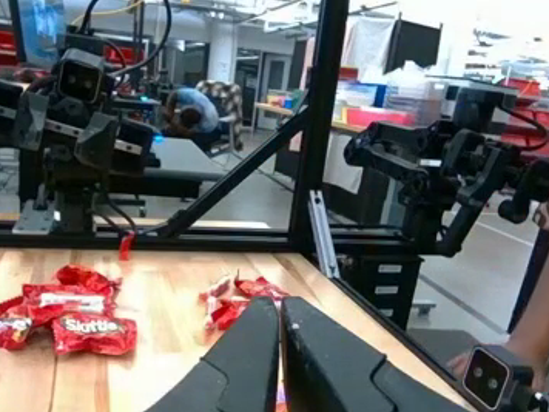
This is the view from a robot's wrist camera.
Which sits further from the lens, the spot at (267, 384) or the spot at (542, 185)?
The spot at (542, 185).

which is deeper the spot at (316, 64) or the spot at (475, 3)
The spot at (475, 3).

How far from the camera would you say the spot at (403, 293) is (cm)?
Roughly 90.5 centimetres.

What's the depth of the spot at (427, 17) in this frame (cm)?
Roughly 402.8 centimetres.

From where this photo was taken, how far away is the spot at (84, 224) (cm)?
Roughly 71.3 centimetres.

If I drew a straight line from the spot at (84, 224) to the spot at (403, 293), how long would it be (cm)?
Roughly 55.8 centimetres.

